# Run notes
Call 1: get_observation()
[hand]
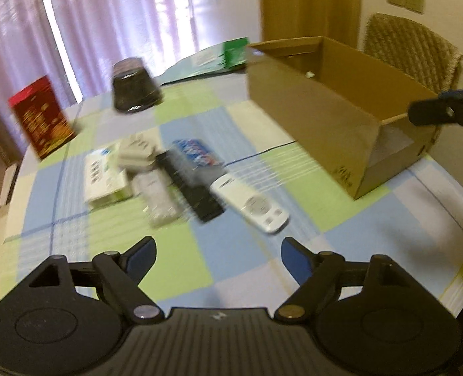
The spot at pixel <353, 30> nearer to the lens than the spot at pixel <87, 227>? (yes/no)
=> no
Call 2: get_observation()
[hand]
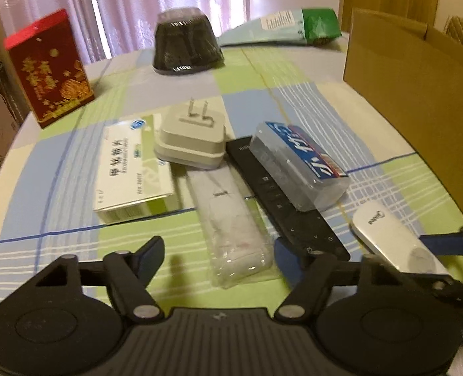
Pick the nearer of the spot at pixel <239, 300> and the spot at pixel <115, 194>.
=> The spot at pixel <239, 300> is closer.
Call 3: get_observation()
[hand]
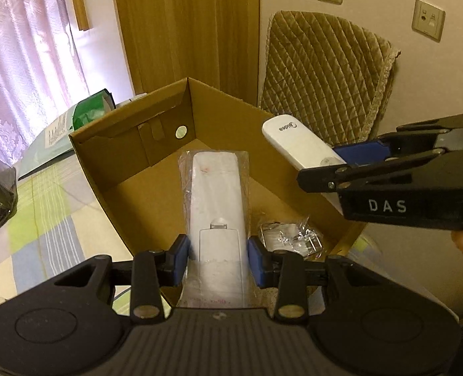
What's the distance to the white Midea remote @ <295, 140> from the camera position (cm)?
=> The white Midea remote @ <295, 140> sits about 20.0 centimeters away.
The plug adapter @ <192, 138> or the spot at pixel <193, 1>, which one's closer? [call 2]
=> The plug adapter @ <192, 138> is nearer the lens.
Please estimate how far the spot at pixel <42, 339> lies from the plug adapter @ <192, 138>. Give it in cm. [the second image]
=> Roughly 18.5 centimeters in a straight line.
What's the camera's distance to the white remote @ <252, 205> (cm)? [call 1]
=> It's 31.3 centimeters away.
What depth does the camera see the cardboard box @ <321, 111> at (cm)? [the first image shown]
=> Roughly 31.5 centimeters from the viewpoint.
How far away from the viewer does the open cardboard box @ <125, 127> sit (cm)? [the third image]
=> 33.6 centimeters, roughly.
